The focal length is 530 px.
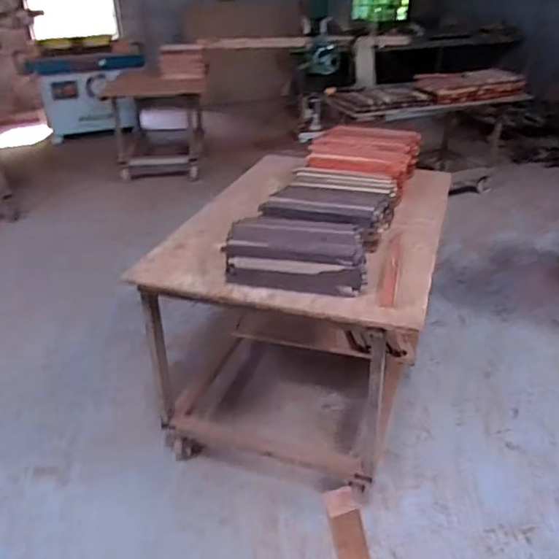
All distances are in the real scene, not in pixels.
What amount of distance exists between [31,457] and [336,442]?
107.3 cm

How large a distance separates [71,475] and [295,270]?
3.667 feet

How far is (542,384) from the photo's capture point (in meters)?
2.12

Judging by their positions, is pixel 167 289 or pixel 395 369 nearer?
pixel 167 289

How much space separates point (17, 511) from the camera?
1667 millimetres

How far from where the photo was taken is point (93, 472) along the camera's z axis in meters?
1.81

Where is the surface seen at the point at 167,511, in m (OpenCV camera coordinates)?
(-0.353, 0.733, 1.664)

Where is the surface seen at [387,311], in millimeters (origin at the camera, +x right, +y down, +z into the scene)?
(261, 76, 1269)

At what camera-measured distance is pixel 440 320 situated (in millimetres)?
2415

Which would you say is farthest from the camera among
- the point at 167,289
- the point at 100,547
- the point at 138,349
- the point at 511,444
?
the point at 138,349

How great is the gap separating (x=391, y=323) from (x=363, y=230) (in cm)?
35.3

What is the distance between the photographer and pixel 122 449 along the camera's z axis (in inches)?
73.67

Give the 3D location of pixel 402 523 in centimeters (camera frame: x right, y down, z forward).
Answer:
(36.6, 72.7, 157.0)

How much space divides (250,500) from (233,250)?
0.82 m

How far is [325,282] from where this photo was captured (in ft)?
4.39

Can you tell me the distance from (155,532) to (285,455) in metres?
0.46

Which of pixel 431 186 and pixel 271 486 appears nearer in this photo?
pixel 271 486

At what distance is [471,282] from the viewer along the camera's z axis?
2.63m

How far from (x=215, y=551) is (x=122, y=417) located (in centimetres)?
65.2

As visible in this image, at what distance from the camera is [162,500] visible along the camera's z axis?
5.570 feet

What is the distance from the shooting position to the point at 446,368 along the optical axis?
7.251ft

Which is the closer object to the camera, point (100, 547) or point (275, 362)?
point (100, 547)

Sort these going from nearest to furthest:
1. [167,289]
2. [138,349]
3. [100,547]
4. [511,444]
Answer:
[167,289]
[100,547]
[511,444]
[138,349]
